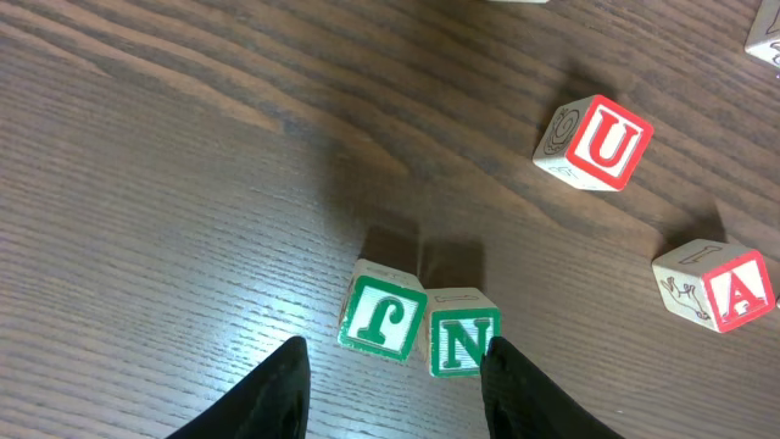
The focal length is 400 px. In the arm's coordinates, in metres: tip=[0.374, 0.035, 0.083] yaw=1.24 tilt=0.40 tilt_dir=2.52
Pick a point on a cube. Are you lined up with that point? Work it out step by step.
Cube: at (385, 300)
Where the gripper would land: (370, 294)
Offset right in the image: about 0.006 m
Offset up in the image: about -0.002 m
Image right, in the arm's axes = (cos(yaw), sin(yaw)) = (cos(1.24), sin(1.24)) = (0.325, 0.946)
Image up, in the arm's axes = (-sin(yaw), cos(yaw)) = (-0.946, 0.325)
Move = offset right * image right + offset up * image up = 0.006 * (0.325, 0.946) + (-0.002) * (-0.946, 0.325) = (0.004, 0.005) m
Target = tip + move = (0.374, 0.035) + (0.004, 0.005) = (0.378, 0.040) m
Length of the move = sqrt(0.004^2 + 0.005^2) = 0.006 m
Lined up (within 0.02 m)? 0.006 < 0.02, so yes
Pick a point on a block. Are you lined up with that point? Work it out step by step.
Block: at (597, 138)
Where the gripper would land: (370, 294)
Offset right in the image: about 0.092 m
Offset up in the image: about 0.063 m
Image right, in the arm's axes = (cos(yaw), sin(yaw)) = (cos(1.24), sin(1.24)) = (0.325, 0.946)
Image up, in the arm's axes = (-sin(yaw), cos(yaw)) = (-0.946, 0.325)
Move = offset right * image right + offset up * image up = 0.092 * (0.325, 0.946) + 0.063 * (-0.946, 0.325) = (-0.030, 0.108) m
Target = tip + move = (0.374, 0.035) + (-0.030, 0.108) = (0.344, 0.143) m
Length of the move = sqrt((-0.030)^2 + 0.108^2) = 0.112 m
Lined up (within 0.02 m)? 0.112 >= 0.02, so no
